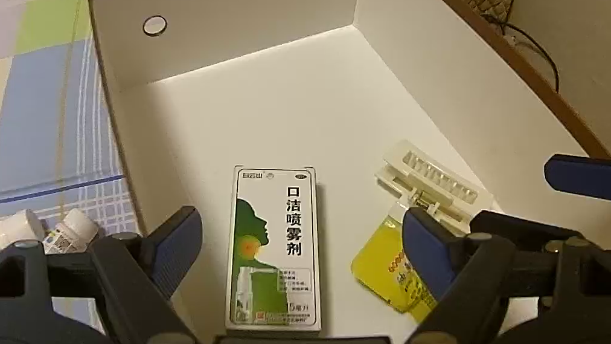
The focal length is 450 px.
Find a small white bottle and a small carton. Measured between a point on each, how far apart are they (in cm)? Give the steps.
Small white bottle: at (75, 232), depth ≈ 27.0 cm
Small carton: at (273, 243), depth ≈ 26.7 cm
Gap across the image ≈ 13.7 cm
Depth gap = 27.0 - 26.7 = 0.3 cm
Distance = √(gap across the image² + depth gap²) = √(13.7² + 0.3²) = 13.7 cm
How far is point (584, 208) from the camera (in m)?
0.24
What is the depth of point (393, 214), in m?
0.31
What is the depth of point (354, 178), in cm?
33.9
